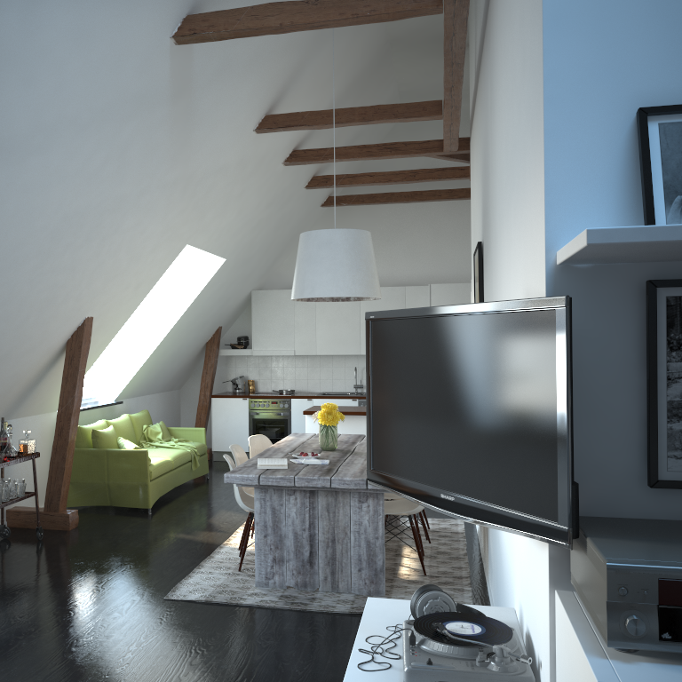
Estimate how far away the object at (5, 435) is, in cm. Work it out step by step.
Endpoints: (6, 421), (2, 451)
True span ≈ 23.9 cm
Apparent span = √((6 - 2)² + (451 - 421)²) = 30 px
Focal length ≈ 790 px
Depth = focal length · true span / apparent span = 790 · 23.9 / 30 = 629.4 cm
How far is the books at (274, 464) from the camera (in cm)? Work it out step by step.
Endpoints: (257, 463), (287, 463)
True span ≈ 20.7 cm
Apparent span = 287 - 257 = 30 px
Depth = focal length · true span / apparent span = 790 · 20.7 / 30 = 545.1 cm
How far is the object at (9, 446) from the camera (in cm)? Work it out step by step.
Endpoints: (6, 422), (14, 457)
True span ≈ 28.3 cm
Apparent span = √((14 - 6)² + (457 - 422)²) = 36 px
Depth = focal length · true span / apparent span = 790 · 28.3 / 36 = 621.0 cm
